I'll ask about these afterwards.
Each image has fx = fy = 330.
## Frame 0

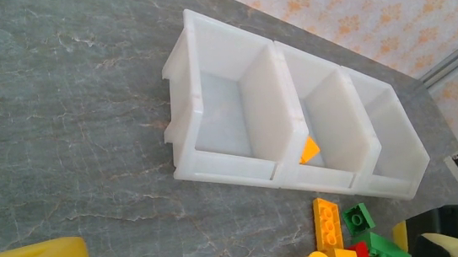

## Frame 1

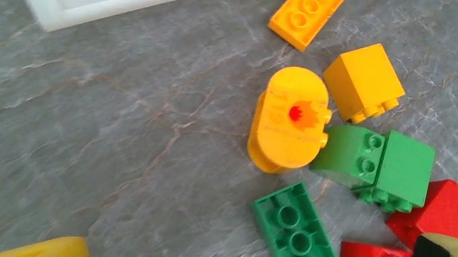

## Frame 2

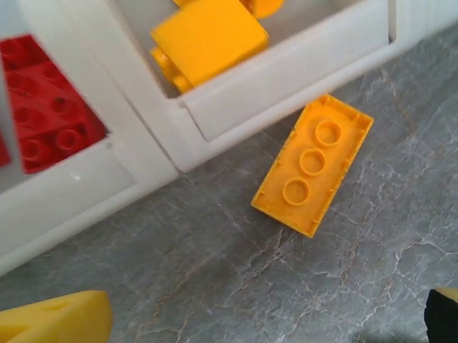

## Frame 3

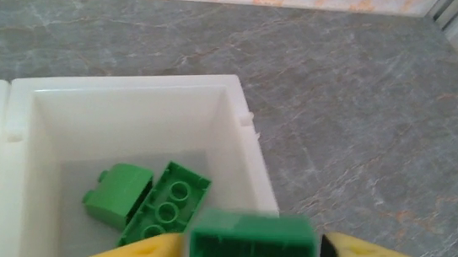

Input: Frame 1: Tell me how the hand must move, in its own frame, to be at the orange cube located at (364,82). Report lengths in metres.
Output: 0.073 metres right, 0.008 metres up, 0.134 metres forward
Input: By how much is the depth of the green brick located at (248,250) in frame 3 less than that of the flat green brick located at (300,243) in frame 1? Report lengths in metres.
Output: 0.113 metres
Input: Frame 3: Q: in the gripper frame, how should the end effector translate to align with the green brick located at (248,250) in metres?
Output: 0.000 metres right, 0.012 metres up
